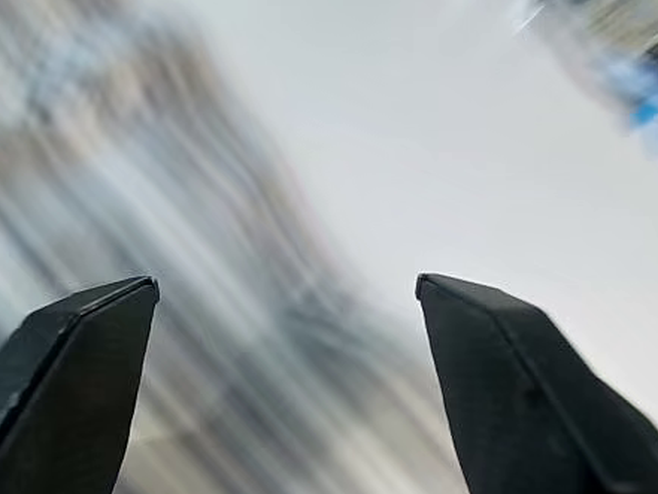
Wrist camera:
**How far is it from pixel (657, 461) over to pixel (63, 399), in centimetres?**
7.6cm

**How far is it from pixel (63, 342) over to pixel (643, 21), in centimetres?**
59.4cm

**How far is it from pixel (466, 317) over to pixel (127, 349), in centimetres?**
6.3cm

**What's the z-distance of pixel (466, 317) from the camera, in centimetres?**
7.9cm

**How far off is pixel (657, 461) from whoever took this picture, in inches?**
2.2in

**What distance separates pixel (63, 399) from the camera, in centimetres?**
6.0cm

